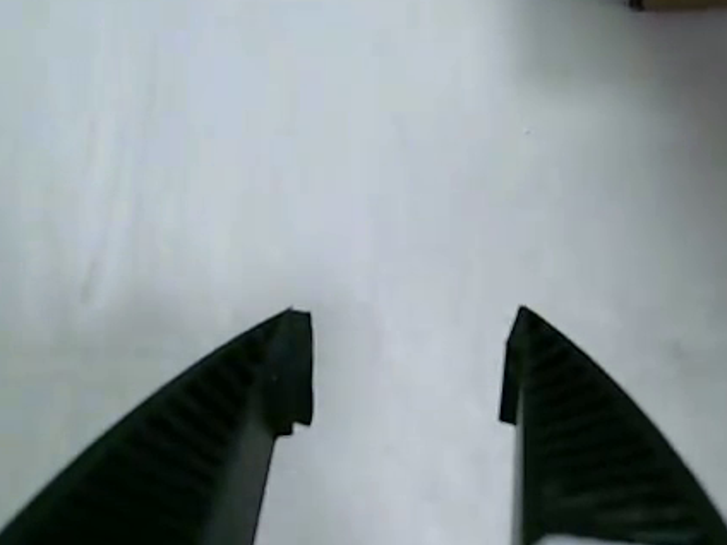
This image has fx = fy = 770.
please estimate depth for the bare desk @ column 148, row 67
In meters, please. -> about 0.213 meters
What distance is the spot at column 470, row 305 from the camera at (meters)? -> about 0.183 meters
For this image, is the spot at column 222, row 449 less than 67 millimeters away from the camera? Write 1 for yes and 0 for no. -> 0
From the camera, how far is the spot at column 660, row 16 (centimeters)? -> about 20.3 centimeters
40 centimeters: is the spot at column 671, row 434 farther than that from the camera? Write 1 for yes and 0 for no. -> 0
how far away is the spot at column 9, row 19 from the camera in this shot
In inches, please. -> about 8.8 inches
